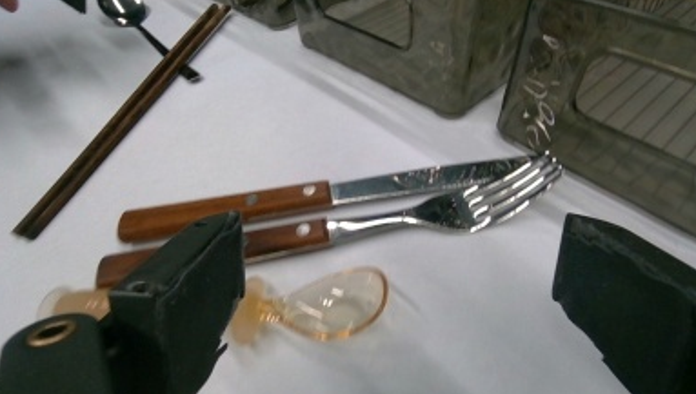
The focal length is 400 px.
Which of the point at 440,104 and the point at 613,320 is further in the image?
the point at 440,104

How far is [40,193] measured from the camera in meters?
0.216

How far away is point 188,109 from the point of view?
0.257 m

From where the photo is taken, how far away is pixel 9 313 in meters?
0.167

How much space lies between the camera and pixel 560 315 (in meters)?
0.140

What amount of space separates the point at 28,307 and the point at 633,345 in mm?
211

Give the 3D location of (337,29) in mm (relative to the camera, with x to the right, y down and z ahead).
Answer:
(-7, -108, 257)

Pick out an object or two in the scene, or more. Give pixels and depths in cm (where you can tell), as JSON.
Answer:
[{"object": "wooden-handled knife", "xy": [322, 200], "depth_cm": 18.2}, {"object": "clear plastic spoon", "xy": [328, 305]}]

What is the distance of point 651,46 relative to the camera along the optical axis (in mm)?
135

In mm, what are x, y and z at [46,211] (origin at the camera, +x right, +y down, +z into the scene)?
(-151, 7, 201)

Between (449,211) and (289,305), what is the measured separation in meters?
0.080

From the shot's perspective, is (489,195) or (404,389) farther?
(489,195)

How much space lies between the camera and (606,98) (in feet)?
0.521

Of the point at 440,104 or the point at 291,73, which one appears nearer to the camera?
the point at 440,104

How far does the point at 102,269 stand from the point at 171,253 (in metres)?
0.112

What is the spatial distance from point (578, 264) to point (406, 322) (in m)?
0.075

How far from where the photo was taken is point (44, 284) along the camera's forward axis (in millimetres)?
175

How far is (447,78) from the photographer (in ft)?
0.688
